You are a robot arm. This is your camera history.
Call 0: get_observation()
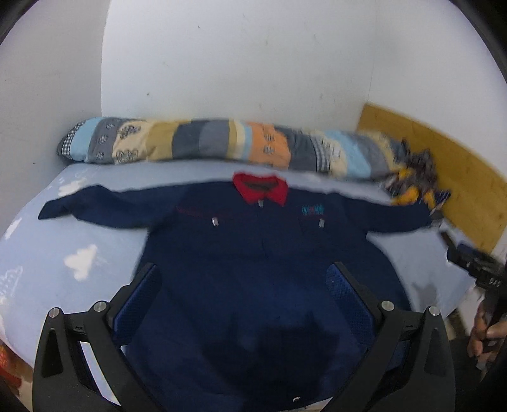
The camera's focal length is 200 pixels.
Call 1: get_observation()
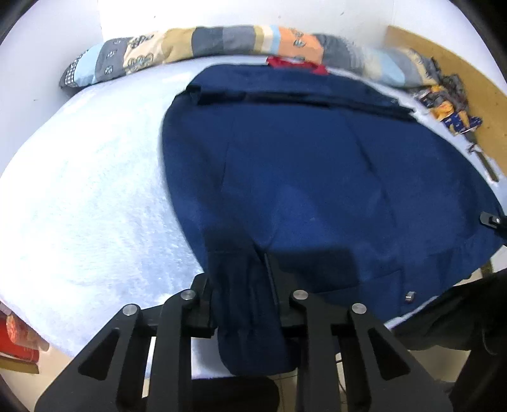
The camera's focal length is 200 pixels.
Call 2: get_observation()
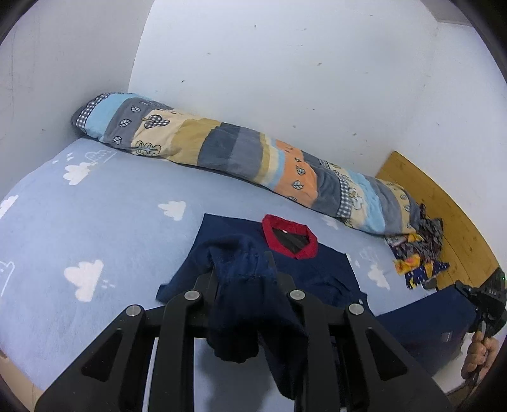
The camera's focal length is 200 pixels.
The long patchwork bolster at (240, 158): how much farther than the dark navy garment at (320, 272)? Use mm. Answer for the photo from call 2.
About 226mm
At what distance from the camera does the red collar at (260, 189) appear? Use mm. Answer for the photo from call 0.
About 591mm
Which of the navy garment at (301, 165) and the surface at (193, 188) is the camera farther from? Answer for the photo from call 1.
The navy garment at (301, 165)
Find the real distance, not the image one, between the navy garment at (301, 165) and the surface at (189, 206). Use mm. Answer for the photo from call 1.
About 110mm
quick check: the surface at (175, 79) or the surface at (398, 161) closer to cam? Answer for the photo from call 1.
The surface at (398, 161)
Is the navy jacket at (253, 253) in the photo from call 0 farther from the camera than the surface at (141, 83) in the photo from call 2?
No
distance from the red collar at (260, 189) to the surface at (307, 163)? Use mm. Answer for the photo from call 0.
About 290mm
